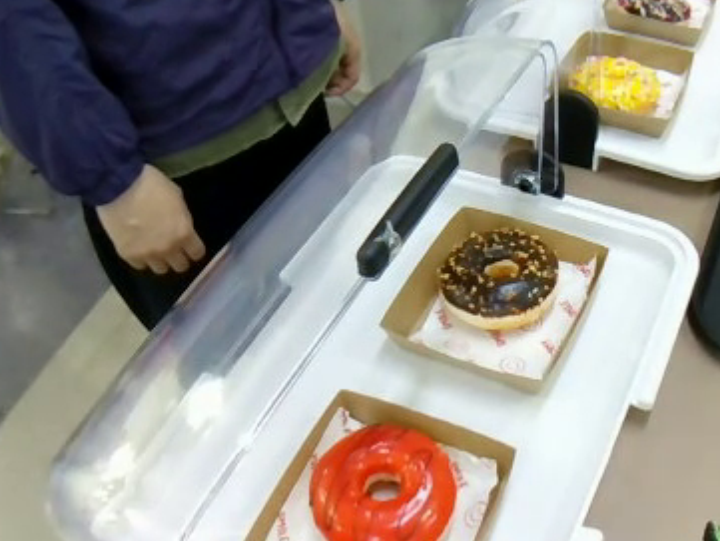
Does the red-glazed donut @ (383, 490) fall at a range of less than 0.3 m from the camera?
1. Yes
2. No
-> 2.
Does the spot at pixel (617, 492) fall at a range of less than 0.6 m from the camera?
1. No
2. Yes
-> 2.
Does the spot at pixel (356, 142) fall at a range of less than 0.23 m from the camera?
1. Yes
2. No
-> 2.
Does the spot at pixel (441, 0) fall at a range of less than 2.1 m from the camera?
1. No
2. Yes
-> 2.
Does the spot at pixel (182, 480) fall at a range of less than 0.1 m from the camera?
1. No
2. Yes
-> 1.
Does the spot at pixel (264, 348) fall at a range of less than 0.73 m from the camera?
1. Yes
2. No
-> 1.
